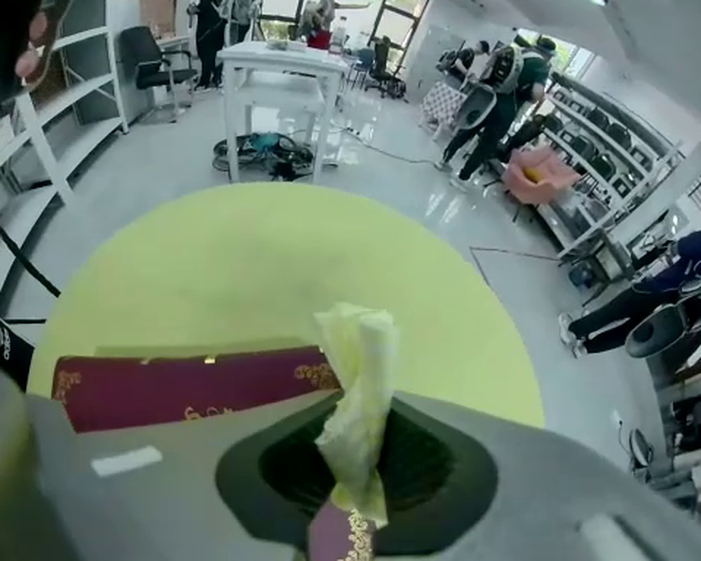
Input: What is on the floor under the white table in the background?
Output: A tangled pile of dark and teal cables or equipment is on the floor under the white table.
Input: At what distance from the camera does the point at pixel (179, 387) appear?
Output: around 11 centimetres
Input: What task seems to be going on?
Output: A gripper seems to be handling a crumpled, pale yellow-green piece of tissue or cloth at a round table.
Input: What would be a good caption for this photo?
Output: A wide-angle gripper view of a round yellow-green tabletop in a bright workshop with people in the background.
